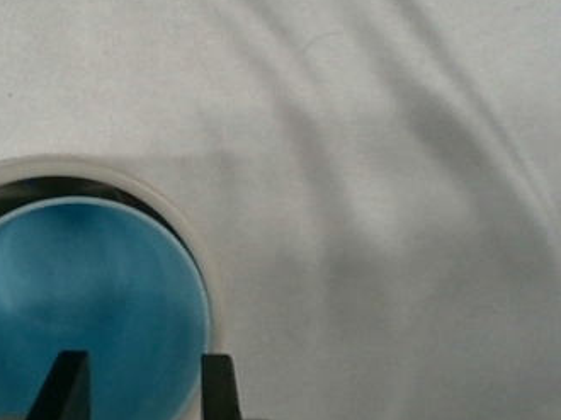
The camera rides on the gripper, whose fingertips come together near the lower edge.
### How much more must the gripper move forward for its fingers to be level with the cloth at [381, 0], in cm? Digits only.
12.7

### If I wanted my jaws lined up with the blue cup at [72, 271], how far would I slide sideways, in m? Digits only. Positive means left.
+0.032

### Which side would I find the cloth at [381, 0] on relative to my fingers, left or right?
right

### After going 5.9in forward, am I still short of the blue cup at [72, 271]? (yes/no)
No

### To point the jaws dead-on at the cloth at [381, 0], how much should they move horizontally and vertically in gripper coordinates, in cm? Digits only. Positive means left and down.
[-9.4, -12.0]

